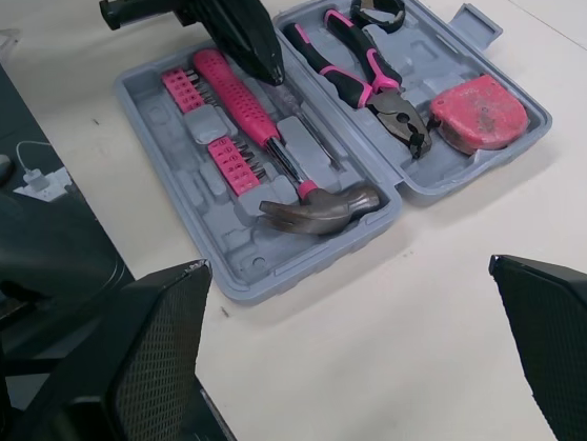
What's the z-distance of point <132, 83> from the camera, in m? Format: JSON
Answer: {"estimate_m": 0.316}
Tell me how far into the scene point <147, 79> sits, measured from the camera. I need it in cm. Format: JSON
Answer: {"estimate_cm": 32.0}
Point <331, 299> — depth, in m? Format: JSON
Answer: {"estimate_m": 0.241}
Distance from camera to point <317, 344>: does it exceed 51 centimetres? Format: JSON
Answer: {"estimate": false}
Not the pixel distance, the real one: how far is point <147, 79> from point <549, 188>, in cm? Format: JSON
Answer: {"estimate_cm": 30.4}
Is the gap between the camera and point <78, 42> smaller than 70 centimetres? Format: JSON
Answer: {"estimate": true}
